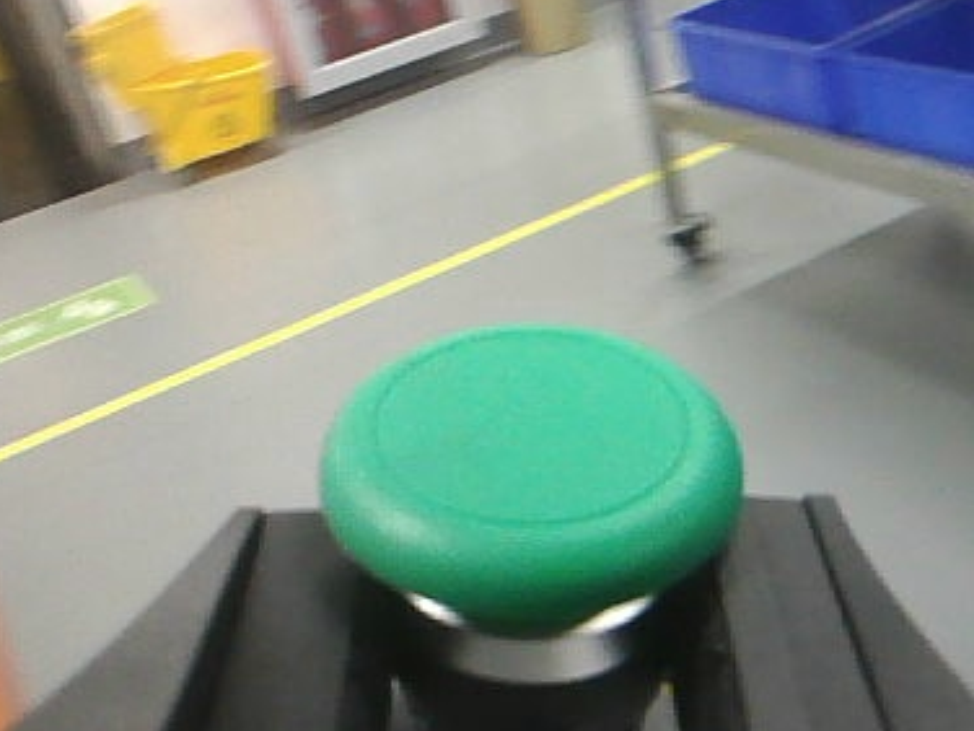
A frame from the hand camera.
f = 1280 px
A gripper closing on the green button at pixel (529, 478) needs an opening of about 0.033 metres.
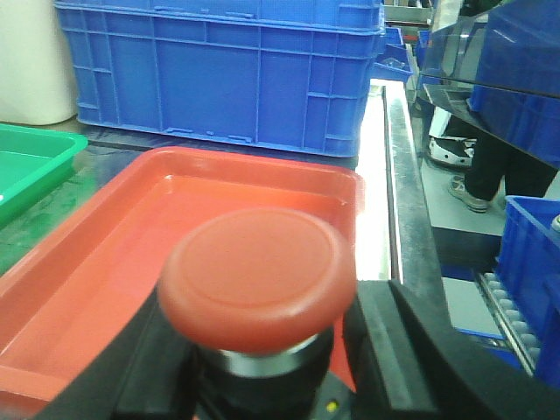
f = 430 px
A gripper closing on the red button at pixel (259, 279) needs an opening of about 0.039 metres.
